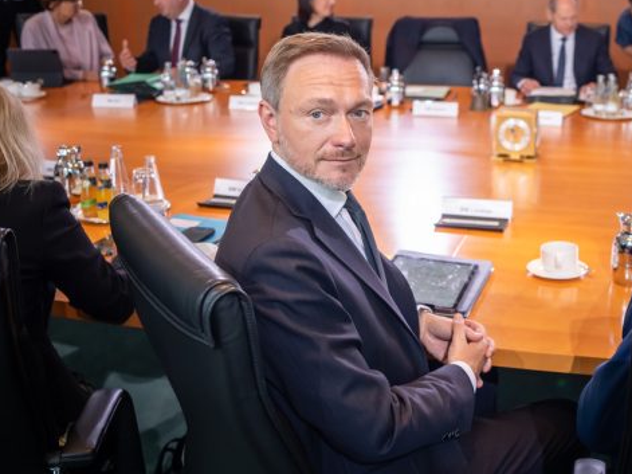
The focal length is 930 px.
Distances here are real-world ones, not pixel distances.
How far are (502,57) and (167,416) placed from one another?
5.36 meters

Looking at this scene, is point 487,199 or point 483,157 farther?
point 483,157

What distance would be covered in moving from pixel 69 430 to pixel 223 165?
1.74 metres

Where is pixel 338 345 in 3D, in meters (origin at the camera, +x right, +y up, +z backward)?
(0.04, -0.17, -1.42)

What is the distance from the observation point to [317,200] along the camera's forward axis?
5.40ft

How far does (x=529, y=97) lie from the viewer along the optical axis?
4.51 meters

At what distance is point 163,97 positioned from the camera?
4.67 meters

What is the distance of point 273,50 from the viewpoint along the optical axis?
1786 millimetres

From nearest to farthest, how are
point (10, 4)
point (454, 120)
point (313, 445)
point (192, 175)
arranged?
point (313, 445)
point (192, 175)
point (454, 120)
point (10, 4)

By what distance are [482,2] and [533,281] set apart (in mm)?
5697

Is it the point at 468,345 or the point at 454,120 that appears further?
the point at 454,120

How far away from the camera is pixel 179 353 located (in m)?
1.29

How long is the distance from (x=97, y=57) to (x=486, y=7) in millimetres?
3232

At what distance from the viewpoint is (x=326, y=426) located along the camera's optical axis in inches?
55.9

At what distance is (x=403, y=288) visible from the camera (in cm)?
191

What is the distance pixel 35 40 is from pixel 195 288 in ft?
16.1

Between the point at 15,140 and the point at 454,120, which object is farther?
the point at 454,120

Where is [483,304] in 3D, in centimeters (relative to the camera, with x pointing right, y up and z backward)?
(38, -15, -205)

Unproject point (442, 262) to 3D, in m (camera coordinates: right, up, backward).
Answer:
(0.31, -0.06, -2.27)

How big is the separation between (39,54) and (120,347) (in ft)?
7.46

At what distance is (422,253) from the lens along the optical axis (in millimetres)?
2345

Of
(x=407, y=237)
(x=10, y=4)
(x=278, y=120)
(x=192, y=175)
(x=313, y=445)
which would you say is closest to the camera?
(x=313, y=445)

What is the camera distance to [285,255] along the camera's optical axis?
1.44 m
